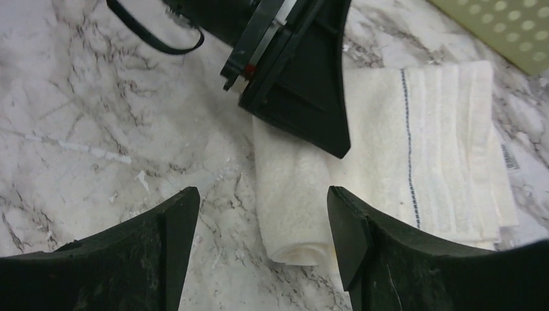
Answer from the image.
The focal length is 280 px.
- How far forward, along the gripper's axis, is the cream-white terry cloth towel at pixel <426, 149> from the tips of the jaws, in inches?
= 2.8
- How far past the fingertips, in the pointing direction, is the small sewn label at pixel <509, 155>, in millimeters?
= 81
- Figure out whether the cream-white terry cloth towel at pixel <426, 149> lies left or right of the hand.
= right
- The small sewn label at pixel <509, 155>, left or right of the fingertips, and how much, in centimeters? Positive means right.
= 22.3
